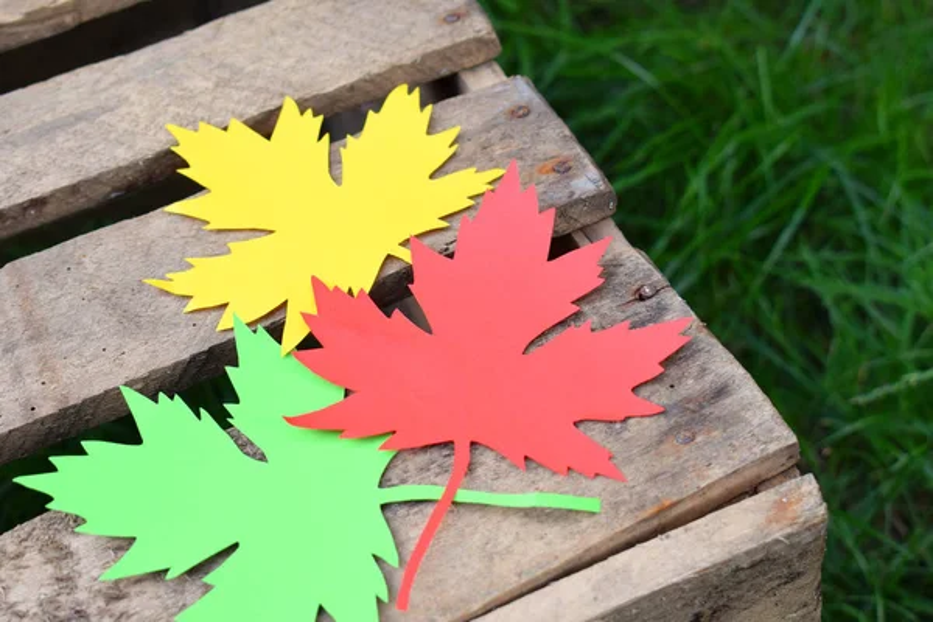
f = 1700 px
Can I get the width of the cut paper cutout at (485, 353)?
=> 16.6 cm
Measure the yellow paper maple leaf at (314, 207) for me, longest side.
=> 16.4 cm
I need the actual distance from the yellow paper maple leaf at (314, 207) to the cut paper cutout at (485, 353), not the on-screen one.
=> 11.2 cm
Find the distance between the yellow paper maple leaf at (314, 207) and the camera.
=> 74.8 cm
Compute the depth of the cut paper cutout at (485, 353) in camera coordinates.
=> 69.3 cm
